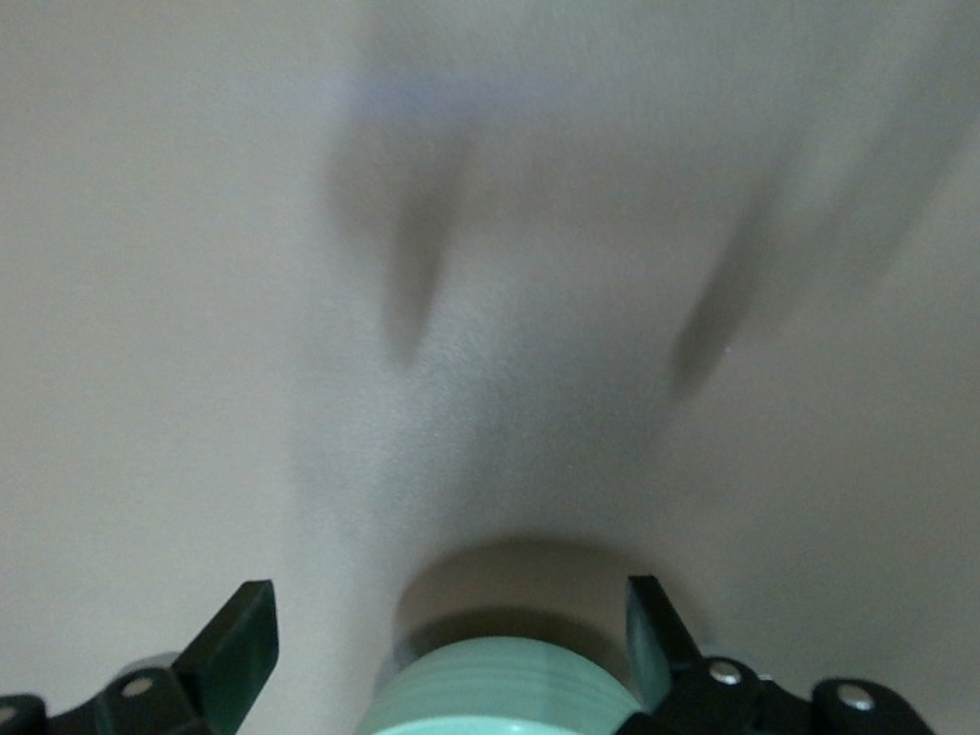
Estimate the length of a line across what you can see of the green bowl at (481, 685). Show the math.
True size ≈ 9.3 cm
Opposite edges: (386, 686), (622, 686)
Size in pixels = 622 - 386 = 236 px
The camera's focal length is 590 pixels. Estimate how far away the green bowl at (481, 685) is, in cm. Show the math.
Depth = focal length * true size / size in pixels = 590 * 9.3 / 236 = 23.2 cm
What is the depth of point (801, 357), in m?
0.178
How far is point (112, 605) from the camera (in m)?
0.268
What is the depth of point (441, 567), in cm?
23.5
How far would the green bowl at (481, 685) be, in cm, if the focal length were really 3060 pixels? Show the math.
Depth = focal length * true size / size in pixels = 3060 * 9.3 / 236 = 120.6 cm
